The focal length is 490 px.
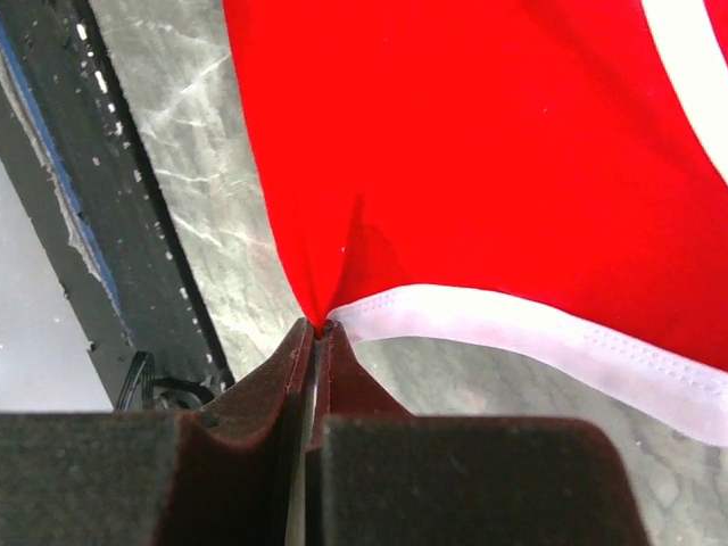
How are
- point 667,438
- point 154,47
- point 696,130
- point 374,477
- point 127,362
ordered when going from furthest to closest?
point 127,362
point 154,47
point 667,438
point 696,130
point 374,477

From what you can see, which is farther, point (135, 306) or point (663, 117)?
point (135, 306)

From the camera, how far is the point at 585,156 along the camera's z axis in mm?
128

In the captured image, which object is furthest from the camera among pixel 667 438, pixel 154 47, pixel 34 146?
pixel 34 146

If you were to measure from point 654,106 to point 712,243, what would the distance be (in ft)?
0.12

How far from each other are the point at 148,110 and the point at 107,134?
0.03 m

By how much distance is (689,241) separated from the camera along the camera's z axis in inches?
4.98

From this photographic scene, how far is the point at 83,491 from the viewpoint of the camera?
29mm

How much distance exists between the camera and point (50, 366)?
36.6 centimetres

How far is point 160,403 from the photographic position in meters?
0.29

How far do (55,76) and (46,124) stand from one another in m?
0.03

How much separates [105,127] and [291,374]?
0.19m

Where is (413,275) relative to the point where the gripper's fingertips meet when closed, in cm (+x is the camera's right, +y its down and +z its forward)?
(3.0, -1.7, 1.5)

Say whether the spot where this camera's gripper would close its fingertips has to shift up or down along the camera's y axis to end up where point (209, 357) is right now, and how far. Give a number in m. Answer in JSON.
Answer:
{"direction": "down", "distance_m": 0.027}

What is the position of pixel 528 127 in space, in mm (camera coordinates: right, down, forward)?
(43, -38, 132)

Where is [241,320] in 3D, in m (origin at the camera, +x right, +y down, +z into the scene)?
(-0.059, 0.023, 0.234)

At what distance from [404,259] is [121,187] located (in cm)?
15.6

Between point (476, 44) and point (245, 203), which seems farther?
point (245, 203)

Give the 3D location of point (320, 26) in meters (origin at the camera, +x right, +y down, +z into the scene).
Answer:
(-0.013, -0.074, 0.146)

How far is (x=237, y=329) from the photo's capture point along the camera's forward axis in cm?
23.9

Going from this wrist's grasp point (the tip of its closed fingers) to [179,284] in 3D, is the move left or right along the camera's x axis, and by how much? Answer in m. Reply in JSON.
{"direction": "left", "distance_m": 0.080}

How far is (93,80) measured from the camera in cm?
21.4

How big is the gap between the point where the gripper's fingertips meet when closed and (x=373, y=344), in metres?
0.06

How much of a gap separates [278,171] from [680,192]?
0.12 meters

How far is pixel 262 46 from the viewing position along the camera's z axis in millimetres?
156

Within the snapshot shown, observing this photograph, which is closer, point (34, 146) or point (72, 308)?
point (34, 146)

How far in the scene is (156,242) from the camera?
0.24 meters
